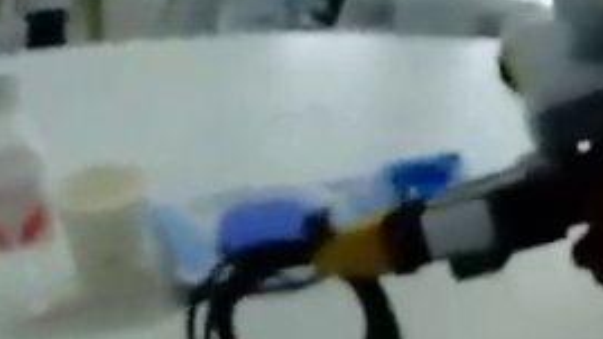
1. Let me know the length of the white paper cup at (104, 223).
roughly 9.4 centimeters
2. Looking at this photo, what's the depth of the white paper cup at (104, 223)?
roughly 29.7 centimeters
